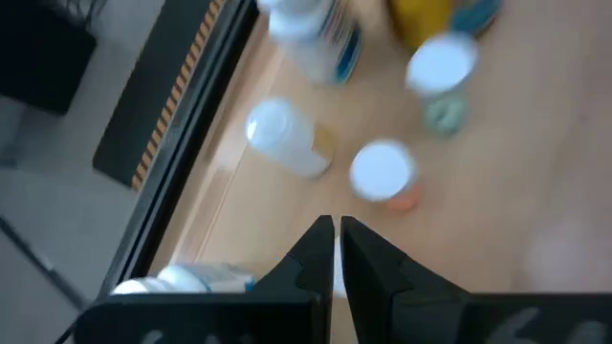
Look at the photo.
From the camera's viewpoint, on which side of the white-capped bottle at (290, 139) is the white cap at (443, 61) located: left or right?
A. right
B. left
A
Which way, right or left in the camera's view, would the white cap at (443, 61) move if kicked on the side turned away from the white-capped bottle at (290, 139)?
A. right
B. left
B
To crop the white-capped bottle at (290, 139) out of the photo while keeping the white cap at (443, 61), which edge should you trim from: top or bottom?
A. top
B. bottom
B
